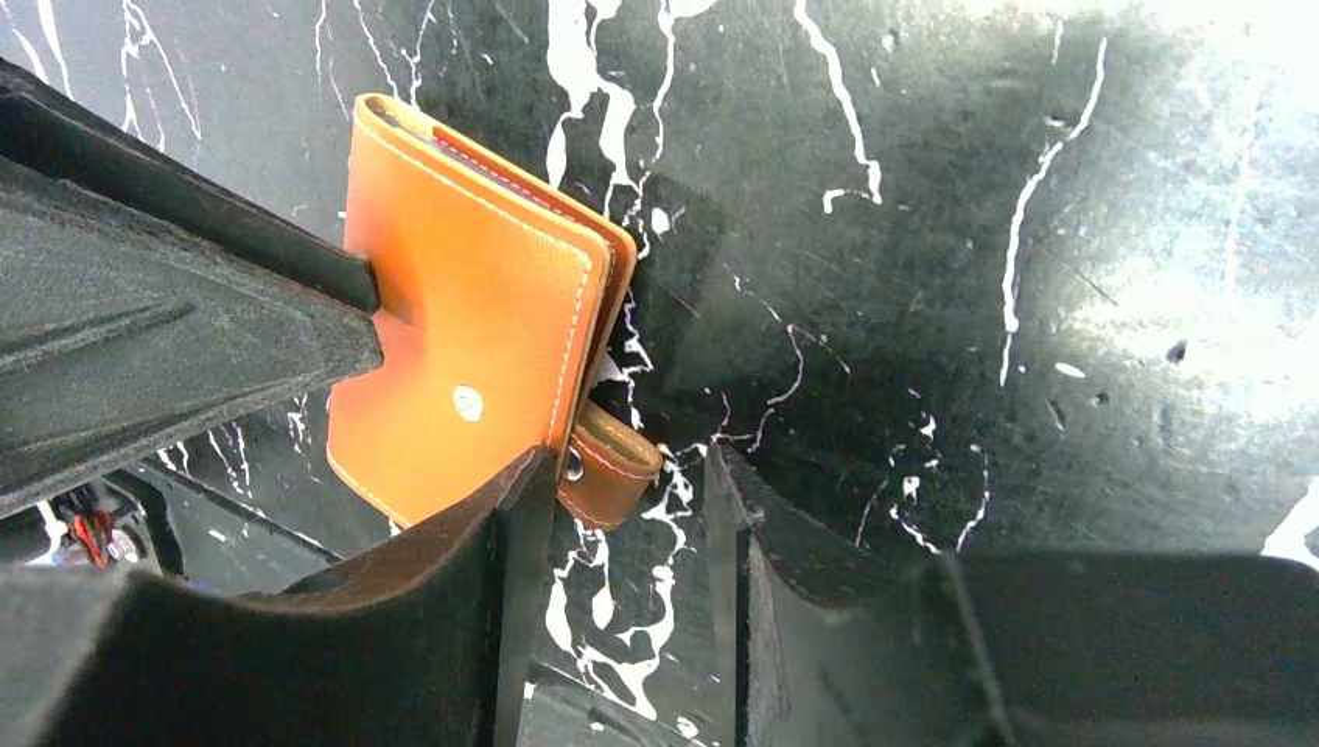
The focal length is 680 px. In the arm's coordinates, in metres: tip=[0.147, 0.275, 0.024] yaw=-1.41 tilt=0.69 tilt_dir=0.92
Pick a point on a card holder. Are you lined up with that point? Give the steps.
Card holder: pixel (501, 265)
Spot straight below the gripper: (638, 449)
Error right in the picture ≈ -0.024 m
Error up in the picture ≈ 0.042 m
Picture right, in the arm's axes = (cos(yaw), sin(yaw)) = (cos(-1.41), sin(-1.41)) = (0.160, -0.987)
Picture up, in the arm's axes = (-sin(yaw), cos(yaw)) = (0.987, 0.160)
Move = error right × picture right + error up × picture up = -0.024 × (0.160, -0.987) + 0.042 × (0.987, 0.160) = (0.038, 0.030) m
Target = tip + move = (0.147, 0.275) + (0.038, 0.030) = (0.185, 0.305) m
Length of the move = √(0.038² + 0.030²) = 0.048 m
Lined up (within 0.02 m)? 0.048 ≥ 0.02, so no
